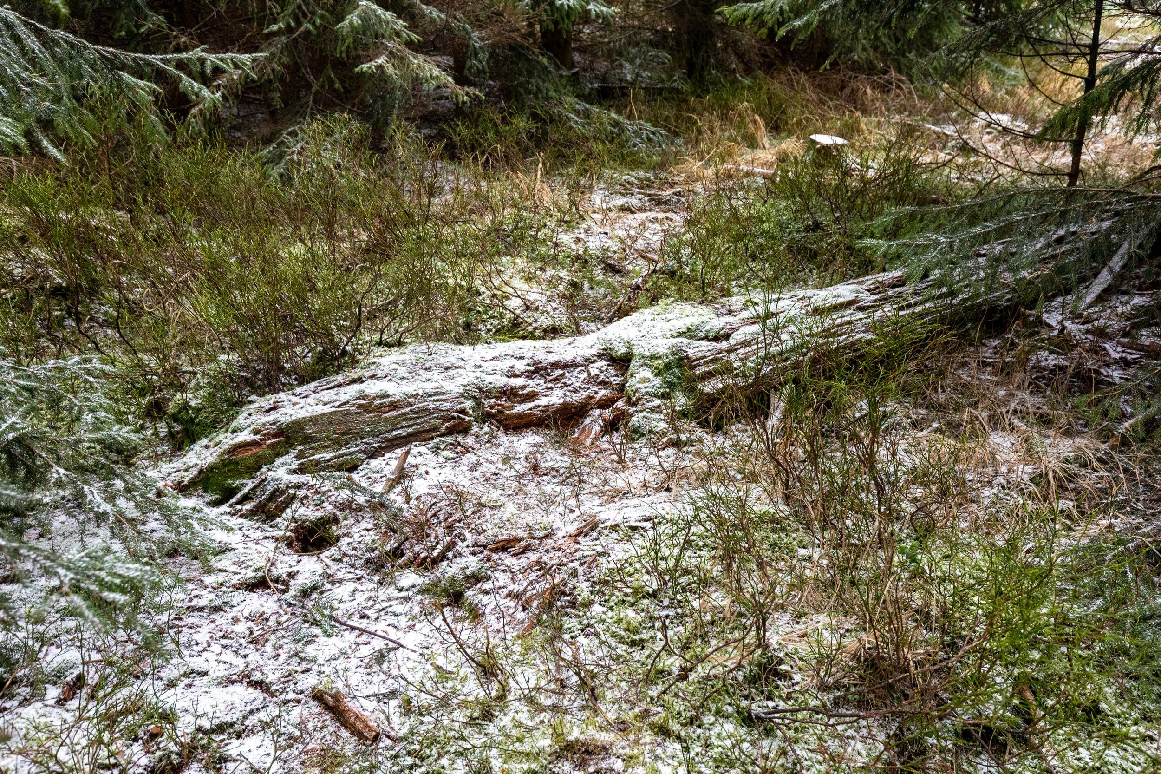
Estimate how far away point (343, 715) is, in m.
2.059
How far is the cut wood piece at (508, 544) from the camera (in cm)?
271.3
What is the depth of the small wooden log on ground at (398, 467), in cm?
302.0
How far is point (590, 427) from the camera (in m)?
3.371
